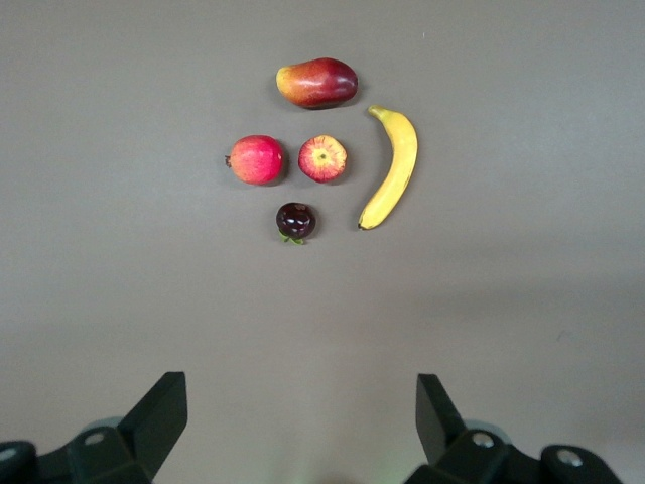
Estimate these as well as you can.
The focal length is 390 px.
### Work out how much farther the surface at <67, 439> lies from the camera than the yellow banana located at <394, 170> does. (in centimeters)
That's about 14.1 cm.

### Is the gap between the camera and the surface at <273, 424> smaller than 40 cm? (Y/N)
N.

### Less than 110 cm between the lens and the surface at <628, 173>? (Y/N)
Y.

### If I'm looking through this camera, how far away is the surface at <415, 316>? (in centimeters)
The camera is 65.2 cm from the surface at <415, 316>.

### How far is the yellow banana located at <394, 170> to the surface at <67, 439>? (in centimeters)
Estimated: 77.3 cm.

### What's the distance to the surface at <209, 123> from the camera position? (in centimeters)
Depth: 63.8 cm.

